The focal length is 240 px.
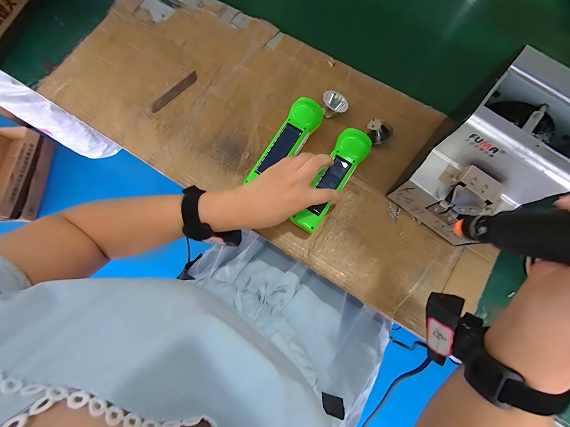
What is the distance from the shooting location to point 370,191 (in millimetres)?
389

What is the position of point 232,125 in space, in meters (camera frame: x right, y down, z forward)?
(-0.090, -0.150, 0.417)

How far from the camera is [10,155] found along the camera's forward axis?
3.508 feet

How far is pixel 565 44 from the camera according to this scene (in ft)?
1.80

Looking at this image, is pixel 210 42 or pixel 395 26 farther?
pixel 395 26

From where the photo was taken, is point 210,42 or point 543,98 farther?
point 210,42

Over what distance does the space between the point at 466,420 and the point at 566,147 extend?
318mm

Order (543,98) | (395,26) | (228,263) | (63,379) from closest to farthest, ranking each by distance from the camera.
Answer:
(63,379) < (543,98) < (228,263) < (395,26)

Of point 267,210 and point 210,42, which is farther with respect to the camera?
point 210,42

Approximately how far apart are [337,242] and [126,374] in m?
0.29

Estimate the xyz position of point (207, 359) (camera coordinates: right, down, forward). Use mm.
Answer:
(-57, 109, 182)

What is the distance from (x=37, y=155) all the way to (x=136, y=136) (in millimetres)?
1033

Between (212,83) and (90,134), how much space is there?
904mm

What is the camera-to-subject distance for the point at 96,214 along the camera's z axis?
295 mm

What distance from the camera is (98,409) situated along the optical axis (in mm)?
132

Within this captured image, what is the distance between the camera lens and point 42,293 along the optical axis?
0.566ft

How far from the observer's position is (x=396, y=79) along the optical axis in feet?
2.96

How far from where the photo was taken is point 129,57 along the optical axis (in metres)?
0.45

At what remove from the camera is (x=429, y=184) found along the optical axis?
0.31 m

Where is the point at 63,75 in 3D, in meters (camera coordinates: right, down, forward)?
(-0.398, -0.248, 0.439)

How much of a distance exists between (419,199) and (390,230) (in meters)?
0.07

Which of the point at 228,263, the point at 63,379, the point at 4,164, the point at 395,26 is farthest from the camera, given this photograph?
the point at 4,164

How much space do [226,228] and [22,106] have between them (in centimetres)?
109.9
